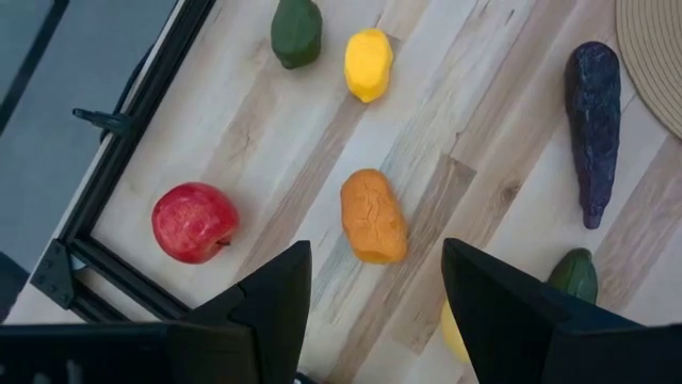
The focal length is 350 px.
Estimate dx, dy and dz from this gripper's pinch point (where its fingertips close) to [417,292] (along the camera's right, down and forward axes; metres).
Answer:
(0.065, 0.080, 0.244)

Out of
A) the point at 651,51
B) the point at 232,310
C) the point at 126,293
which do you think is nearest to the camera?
the point at 232,310

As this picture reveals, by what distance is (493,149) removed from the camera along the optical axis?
347 mm

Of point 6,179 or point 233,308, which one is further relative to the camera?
point 6,179

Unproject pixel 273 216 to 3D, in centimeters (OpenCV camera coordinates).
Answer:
(-7.9, 2.3, 38.5)

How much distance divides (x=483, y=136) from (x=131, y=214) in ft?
1.36

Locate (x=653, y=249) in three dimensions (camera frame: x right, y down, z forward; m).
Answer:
(0.288, 0.050, 0.317)

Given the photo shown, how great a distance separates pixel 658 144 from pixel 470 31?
8.18 inches

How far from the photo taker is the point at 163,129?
413 mm

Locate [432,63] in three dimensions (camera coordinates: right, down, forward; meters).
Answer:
(0.093, -0.139, 0.362)

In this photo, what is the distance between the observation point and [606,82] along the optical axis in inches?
11.85

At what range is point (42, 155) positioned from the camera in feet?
4.96

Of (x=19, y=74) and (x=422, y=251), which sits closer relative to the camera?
(x=422, y=251)

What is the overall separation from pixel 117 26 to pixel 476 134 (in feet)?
5.61

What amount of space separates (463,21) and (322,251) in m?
0.28

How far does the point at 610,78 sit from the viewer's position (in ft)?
0.99

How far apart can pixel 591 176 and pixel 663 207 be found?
79 millimetres

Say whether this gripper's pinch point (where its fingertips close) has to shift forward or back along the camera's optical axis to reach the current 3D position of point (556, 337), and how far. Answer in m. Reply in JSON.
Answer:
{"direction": "back", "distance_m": 0.053}

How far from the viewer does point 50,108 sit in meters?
1.51

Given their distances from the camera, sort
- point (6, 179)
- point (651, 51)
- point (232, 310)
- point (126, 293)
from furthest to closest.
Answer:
point (6, 179) → point (126, 293) → point (651, 51) → point (232, 310)

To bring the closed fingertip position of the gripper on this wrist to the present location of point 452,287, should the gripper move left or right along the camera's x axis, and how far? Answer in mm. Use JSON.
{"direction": "right", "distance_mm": 20}

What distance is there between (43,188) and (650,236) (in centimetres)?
200.1

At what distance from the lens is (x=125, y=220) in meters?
0.42

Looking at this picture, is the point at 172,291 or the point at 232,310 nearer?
the point at 232,310

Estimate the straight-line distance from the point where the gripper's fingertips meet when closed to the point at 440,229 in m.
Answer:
0.26

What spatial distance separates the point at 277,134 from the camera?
1.274ft

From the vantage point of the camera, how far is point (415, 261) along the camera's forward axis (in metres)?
0.35
